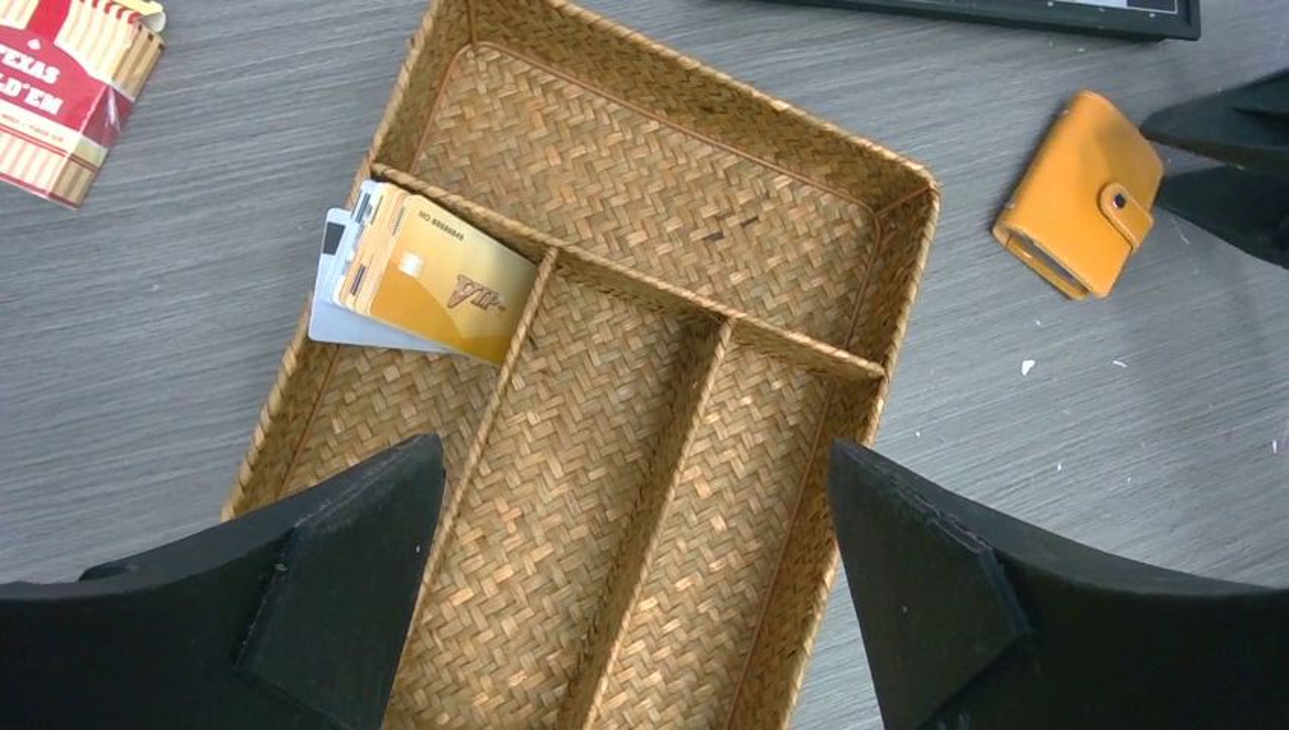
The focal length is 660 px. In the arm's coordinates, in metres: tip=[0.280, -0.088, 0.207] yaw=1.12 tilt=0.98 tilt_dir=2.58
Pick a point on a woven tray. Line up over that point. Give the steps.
Woven tray: pixel (722, 227)
Where the gripper would land: (575, 439)
Gap right in the image ≈ 0.079 m
Gap up in the image ≈ 0.115 m
Image right, in the arm's axes = (cos(yaw), sin(yaw)) = (cos(1.12), sin(1.12)) = (0.436, 0.900)
Image up, in the arm's axes = (-sin(yaw), cos(yaw)) = (-0.900, 0.436)
Move = gap right · image right + gap up · image up = 0.079 · (0.436, 0.900) + 0.115 · (-0.900, 0.436) = (-0.069, 0.121) m
New position = tip + move = (0.280, -0.088) + (-0.069, 0.121) = (0.211, 0.033) m
Length of the move = √((-0.069)² + 0.121²) = 0.139 m
Lined up to begin with (within 0.02 m)? 0.139 ≥ 0.02, so no
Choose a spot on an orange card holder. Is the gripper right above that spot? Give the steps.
Orange card holder: pixel (1076, 219)
Where the gripper would land: (575, 439)
Gap right in the image ≈ 0.288 m
Gap up in the image ≈ 0.126 m
Image right, in the arm's axes = (cos(yaw), sin(yaw)) = (cos(1.12), sin(1.12)) = (0.436, 0.900)
Image up, in the arm's axes = (-sin(yaw), cos(yaw)) = (-0.900, 0.436)
Move = gap right · image right + gap up · image up = 0.288 · (0.436, 0.900) + 0.126 · (-0.900, 0.436) = (0.012, 0.314) m
New position = tip + move = (0.280, -0.088) + (0.012, 0.314) = (0.292, 0.226) m
Length of the move = √(0.012² + 0.314²) = 0.314 m
Lined up (within 0.02 m)? 0.314 ≥ 0.02, so no
